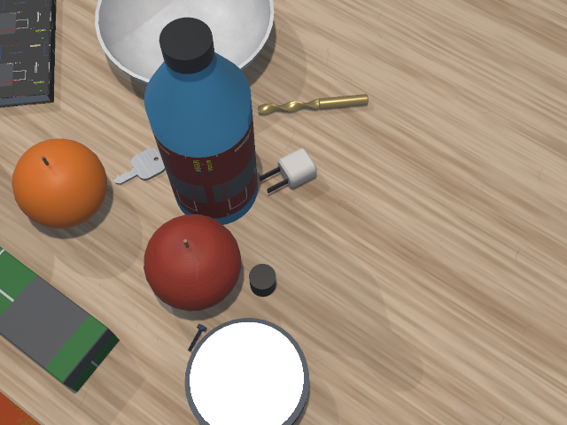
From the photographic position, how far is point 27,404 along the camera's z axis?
0.480 metres

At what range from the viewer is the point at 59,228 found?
514mm

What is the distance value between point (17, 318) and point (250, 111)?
0.218 m

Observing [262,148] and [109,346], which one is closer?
[109,346]

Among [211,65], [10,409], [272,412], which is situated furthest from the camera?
[10,409]

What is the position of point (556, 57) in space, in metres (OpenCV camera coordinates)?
(0.247, -0.140, 0.605)

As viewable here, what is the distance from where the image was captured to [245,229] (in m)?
0.535

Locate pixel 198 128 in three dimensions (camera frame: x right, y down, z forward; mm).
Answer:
(-52, -51, 410)

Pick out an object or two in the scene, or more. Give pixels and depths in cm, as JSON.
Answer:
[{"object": "cap", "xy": [262, 280], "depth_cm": 49.8}, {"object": "charger", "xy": [292, 169], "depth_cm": 53.5}]

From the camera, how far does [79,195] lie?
0.491 m

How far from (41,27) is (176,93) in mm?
272

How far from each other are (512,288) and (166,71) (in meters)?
0.308

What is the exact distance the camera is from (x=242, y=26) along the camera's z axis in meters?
0.608

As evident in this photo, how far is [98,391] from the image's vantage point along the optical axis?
48.3 cm

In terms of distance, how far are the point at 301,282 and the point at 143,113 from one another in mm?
205

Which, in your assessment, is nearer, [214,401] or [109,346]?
[214,401]

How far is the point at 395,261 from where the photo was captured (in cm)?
52.5

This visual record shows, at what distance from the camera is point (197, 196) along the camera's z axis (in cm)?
48.8
